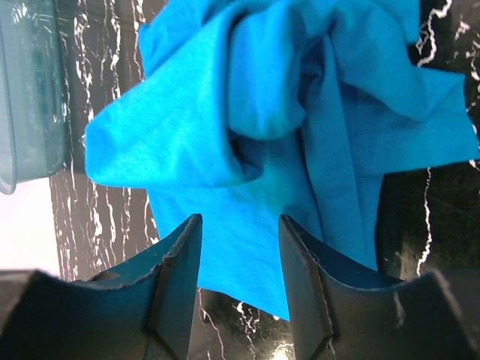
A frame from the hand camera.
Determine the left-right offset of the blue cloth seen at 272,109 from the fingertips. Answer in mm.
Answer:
12 millimetres right
